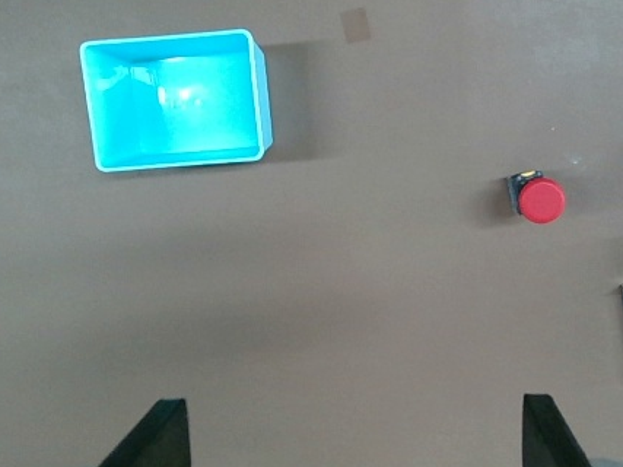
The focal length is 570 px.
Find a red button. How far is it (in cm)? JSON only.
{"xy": [540, 196], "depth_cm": 47.9}
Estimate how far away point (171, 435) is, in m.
0.139
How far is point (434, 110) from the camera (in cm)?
54.2
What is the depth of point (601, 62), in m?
0.535
